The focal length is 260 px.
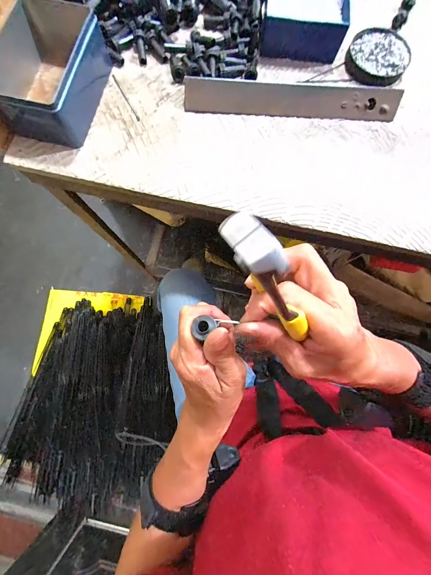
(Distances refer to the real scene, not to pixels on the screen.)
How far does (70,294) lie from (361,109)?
1.099 metres

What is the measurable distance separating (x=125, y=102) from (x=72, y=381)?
0.883m

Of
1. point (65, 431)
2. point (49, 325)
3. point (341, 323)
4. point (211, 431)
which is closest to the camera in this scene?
point (341, 323)

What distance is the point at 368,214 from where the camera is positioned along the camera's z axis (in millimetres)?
329

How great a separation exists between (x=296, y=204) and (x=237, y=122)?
0.468 ft

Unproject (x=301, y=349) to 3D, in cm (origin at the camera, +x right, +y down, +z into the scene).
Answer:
(6.1, 4.4, 18.2)

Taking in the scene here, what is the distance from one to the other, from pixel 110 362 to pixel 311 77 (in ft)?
3.095

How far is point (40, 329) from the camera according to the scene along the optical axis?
105.6cm

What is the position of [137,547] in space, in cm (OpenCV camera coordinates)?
(-7.9, 26.2, 25.9)

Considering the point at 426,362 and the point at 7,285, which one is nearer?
the point at 426,362

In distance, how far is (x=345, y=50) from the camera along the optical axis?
1.230 feet

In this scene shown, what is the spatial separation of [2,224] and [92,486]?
1088 mm

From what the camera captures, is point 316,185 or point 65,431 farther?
point 65,431

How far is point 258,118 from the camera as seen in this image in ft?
1.155

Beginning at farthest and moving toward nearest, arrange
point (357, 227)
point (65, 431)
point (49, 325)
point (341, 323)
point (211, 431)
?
1. point (49, 325)
2. point (65, 431)
3. point (357, 227)
4. point (211, 431)
5. point (341, 323)

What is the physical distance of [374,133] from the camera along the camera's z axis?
351 mm

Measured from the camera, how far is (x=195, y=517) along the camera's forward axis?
0.817ft

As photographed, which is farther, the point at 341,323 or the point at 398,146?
the point at 398,146

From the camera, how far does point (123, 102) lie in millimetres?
351

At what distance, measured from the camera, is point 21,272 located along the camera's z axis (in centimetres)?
110.3

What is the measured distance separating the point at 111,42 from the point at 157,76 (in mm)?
75

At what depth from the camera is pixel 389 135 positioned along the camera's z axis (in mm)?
352

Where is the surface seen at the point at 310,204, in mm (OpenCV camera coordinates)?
(121, -106, 328)
